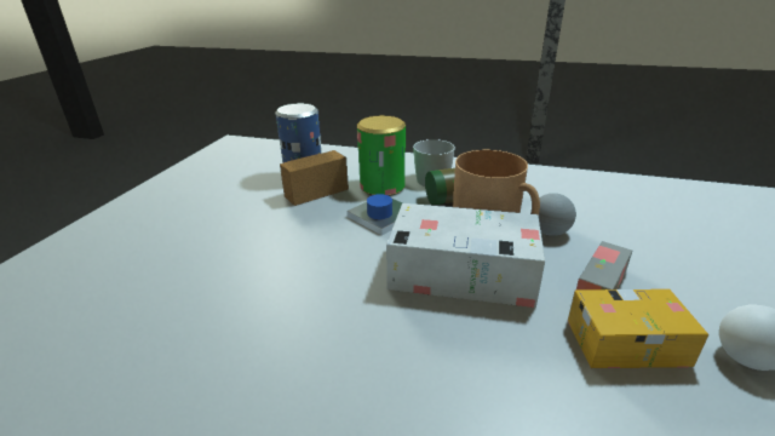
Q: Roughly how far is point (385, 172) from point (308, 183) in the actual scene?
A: 119 millimeters
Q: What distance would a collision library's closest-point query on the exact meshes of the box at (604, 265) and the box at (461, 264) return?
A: 41 millimeters
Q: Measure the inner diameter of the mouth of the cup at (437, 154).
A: 64 millimeters
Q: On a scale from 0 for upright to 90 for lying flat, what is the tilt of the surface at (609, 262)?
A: 90°
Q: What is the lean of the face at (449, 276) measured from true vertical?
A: 0°
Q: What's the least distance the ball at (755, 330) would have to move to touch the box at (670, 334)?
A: 25 millimeters
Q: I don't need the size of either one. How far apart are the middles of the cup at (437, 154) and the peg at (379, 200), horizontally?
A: 154 millimeters
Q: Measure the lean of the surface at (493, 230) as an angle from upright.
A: 90°
